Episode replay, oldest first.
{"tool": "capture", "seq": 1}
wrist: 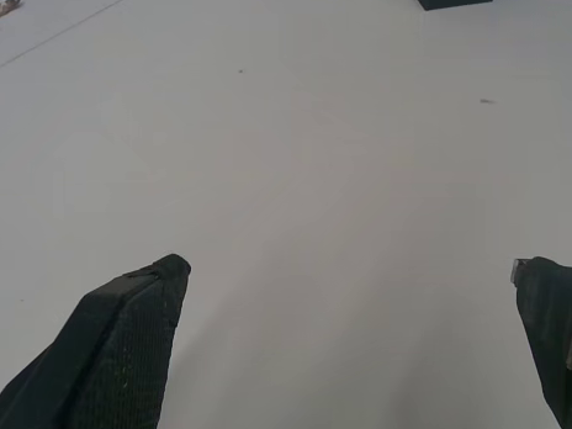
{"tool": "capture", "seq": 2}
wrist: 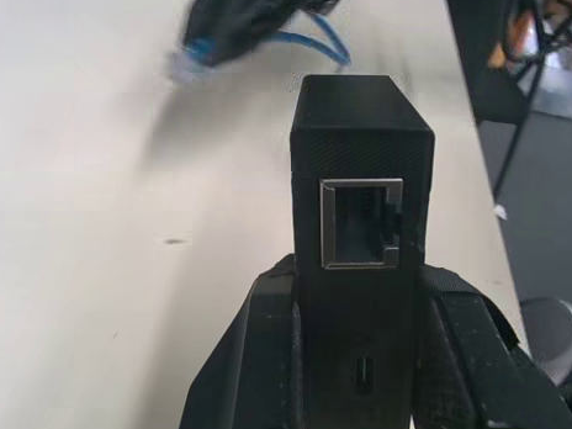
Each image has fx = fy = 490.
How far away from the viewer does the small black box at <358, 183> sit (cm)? 7.7cm
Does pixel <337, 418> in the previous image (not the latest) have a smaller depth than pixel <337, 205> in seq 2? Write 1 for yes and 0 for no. 0
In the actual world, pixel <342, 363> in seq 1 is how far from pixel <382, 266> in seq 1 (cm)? 4.0cm
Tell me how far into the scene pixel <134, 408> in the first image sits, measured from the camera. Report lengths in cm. 7.4cm
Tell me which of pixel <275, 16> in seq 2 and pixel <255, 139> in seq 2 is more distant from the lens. pixel <255, 139> in seq 2
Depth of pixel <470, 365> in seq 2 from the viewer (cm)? 6.2cm
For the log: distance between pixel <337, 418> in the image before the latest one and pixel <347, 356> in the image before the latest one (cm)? 2.0cm
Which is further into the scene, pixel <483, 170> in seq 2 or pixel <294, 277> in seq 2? pixel <483, 170> in seq 2
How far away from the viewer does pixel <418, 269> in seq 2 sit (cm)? 7.8cm
